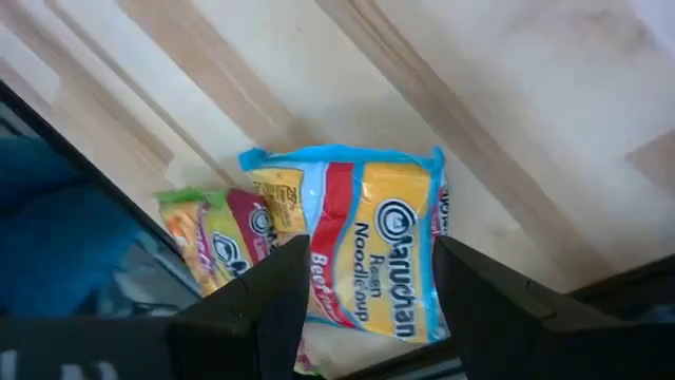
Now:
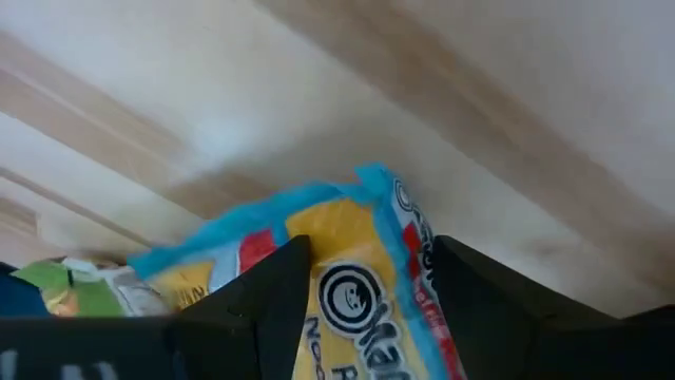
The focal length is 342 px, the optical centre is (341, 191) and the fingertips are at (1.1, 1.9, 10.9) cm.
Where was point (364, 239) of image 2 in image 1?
[417, 190]
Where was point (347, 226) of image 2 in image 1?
[410, 180]
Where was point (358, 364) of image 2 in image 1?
[386, 255]
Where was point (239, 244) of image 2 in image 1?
[326, 167]
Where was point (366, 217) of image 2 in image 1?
[424, 179]
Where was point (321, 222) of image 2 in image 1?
[392, 172]
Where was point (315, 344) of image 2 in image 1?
[360, 239]
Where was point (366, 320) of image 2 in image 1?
[401, 234]
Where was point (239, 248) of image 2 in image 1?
[326, 170]
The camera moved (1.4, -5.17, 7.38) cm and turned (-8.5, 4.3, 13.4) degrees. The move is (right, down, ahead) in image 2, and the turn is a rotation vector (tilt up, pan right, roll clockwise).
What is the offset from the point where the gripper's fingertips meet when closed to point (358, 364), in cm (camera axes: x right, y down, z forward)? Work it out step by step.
In image 1: (386, 255)
Lens distortion: small
With the camera's turn undone = (386, 255) rotated by (8.5, -4.3, -13.4) degrees = (367, 195)
Parallax in y = 195 - 364 = -169 px
Pixels from centre = 195 - 191 = 4 px
Depth = (focal length * move down - pixels from centre * move ahead) / parallax = (342 * (-5.17) - 4 * 7.38) / (-169) = (-1768.14 - 29.52) / (-169) = -1797.66 / (-169) = 10.6 cm
Right of the camera = (x - centre x) * depth / focal length = (358 - 341) * 10.6 / 342 = 0.5 cm
Down from the camera = (y - centre y) * depth / focal length = (364 - 191) * 10.6 / 342 = 5.4 cm
Offset = (right, down, depth) - fingertips = (0.5, 5.4, 10.6) - (1.1, 1.9, 10.9) = (-0.6, 3.5, -0.3) cm
Would the fingertips close on that exact spot? no
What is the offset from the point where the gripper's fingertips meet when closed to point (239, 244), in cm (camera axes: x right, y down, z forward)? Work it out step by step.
In image 1: (326, 167)
Lens distortion: small
With the camera's turn undone = (326, 167) rotated by (8.5, -4.3, -13.4) degrees = (288, 123)
Parallax in y = 123 - 244 = -121 px
Pixels from centre = 123 - 191 = -68 px
Depth = (focal length * move down - pixels from centre * move ahead) / parallax = (342 * (-5.17) - (-68) * 7.38) / (-121) = (-1768.14 - (-501.84)) / (-121) = -1266.3 / (-121) = 10.5 cm
Right of the camera = (x - centre x) * depth / focal length = (239 - 341) * 10.5 / 342 = -3.1 cm
Down from the camera = (y - centre y) * depth / focal length = (244 - 191) * 10.5 / 342 = 1.6 cm
Offset = (right, down, depth) - fingertips = (-3.1, 1.6, 10.5) - (1.1, 1.9, 10.9) = (-4.2, -0.3, -0.4) cm
Would the fingertips close on that exact spot? maybe
